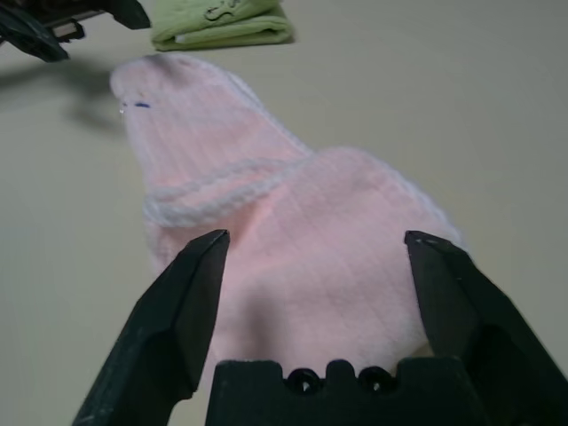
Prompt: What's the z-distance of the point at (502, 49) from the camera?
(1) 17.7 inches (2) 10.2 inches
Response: 1

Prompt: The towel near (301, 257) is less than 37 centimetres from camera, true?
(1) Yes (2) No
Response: 1

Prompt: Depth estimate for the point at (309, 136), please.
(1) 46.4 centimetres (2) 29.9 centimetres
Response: 2

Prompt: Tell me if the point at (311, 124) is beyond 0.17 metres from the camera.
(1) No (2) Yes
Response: 2

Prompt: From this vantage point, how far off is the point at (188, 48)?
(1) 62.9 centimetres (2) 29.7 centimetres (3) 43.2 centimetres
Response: 3

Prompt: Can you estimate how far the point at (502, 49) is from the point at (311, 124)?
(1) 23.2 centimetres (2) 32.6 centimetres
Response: 2

